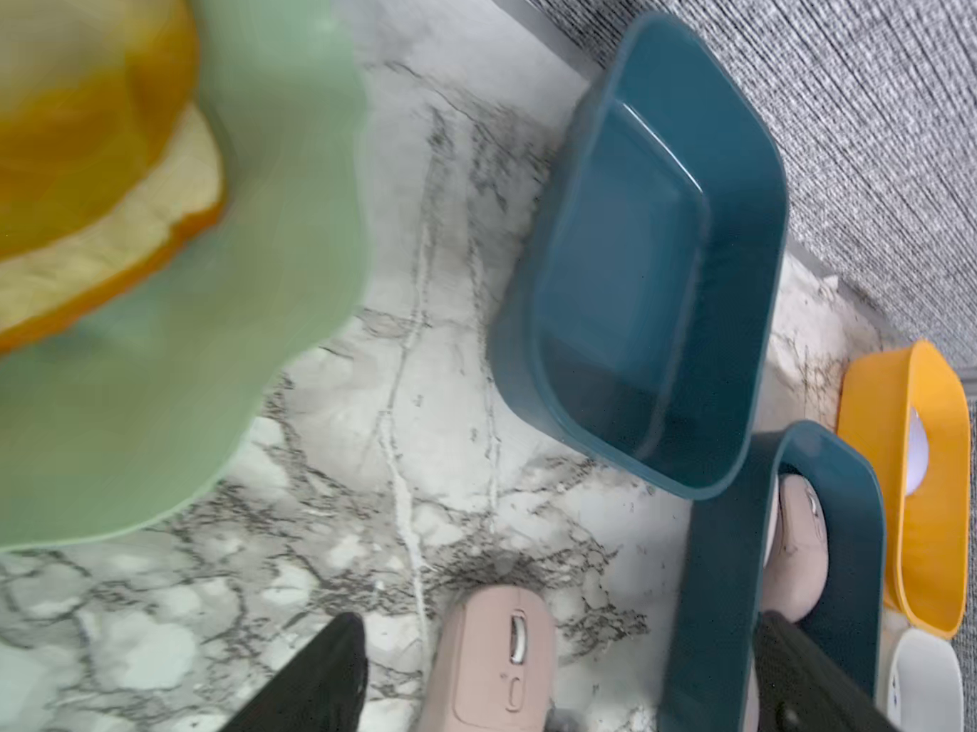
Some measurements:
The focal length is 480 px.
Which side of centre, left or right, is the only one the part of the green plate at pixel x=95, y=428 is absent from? Right.
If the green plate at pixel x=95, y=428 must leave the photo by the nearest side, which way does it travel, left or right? Left.
